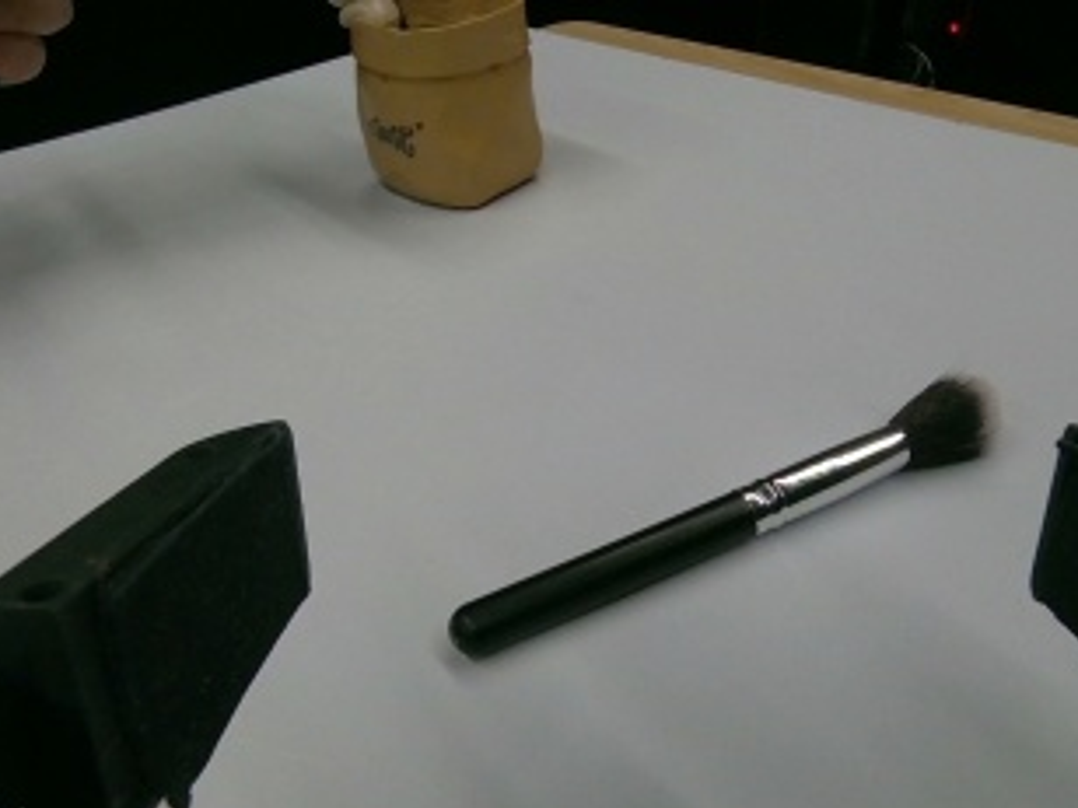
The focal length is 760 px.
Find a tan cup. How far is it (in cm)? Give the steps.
Location: (446, 103)
Opposite edges: (362, 120), (529, 100)
Size in pixels = sqrt((529 - 362)^2 + (120 - 100)^2) = 168 px
Actual size ≈ 7.5 cm
Distance from the camera = focal length * actual size / size in pixels = 760 * 7.5 / 168 = 33.9 cm
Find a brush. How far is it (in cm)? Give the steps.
Location: (726, 515)
Opposite edges: (450, 626), (984, 407)
Size in pixels = sqrt((984 - 450)^2 + (626 - 407)^2) = 577 px
Actual size ≈ 14.0 cm
Distance from the camera = focal length * actual size / size in pixels = 760 * 14.0 / 577 = 18.4 cm
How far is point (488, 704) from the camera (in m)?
0.160
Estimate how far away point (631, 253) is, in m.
0.302
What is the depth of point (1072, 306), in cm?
25.5
